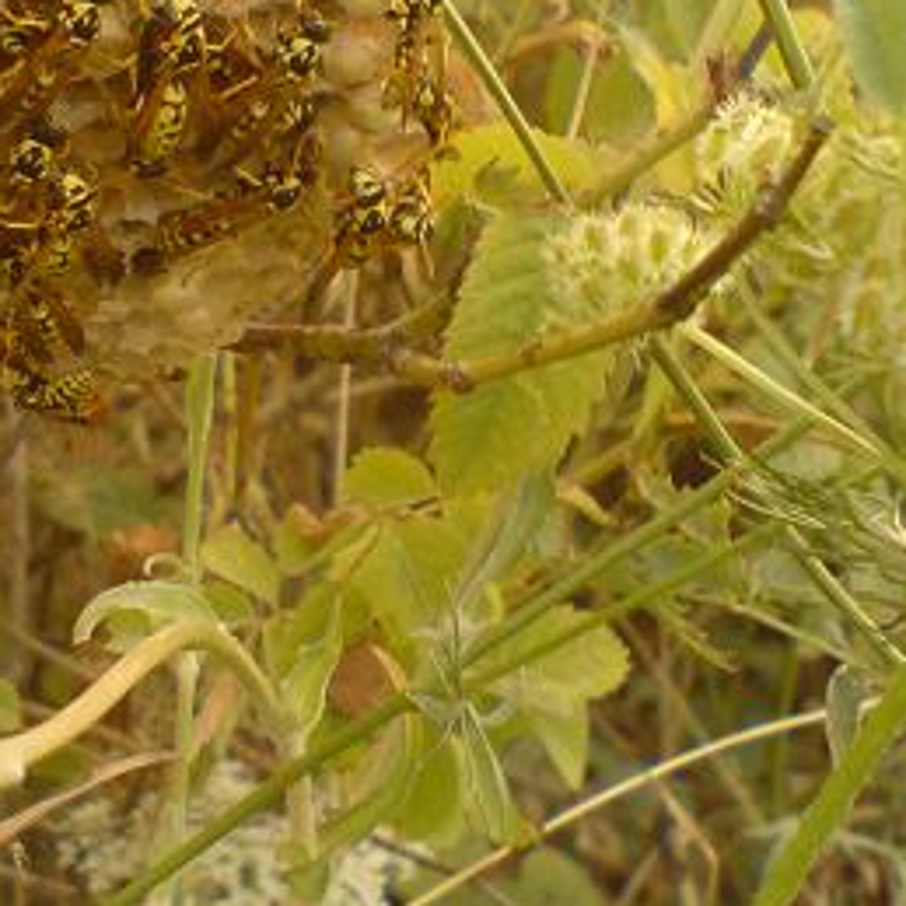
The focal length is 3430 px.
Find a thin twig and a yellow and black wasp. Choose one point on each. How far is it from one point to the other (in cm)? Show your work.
Thin twig: at (557, 341), depth ≈ 28.6 cm
Yellow and black wasp: at (421, 43), depth ≈ 28.6 cm
Difference in the image plane ≈ 2.7 cm
Depth difference = 28.6 - 28.6 = 0.0 cm
Straight-line distance = √(difference in the image plane² + depth difference²) = √(2.7² + 0.0²) = 2.7 cm
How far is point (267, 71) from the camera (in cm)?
27.5
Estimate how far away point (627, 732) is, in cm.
49.1
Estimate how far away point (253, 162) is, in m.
0.281
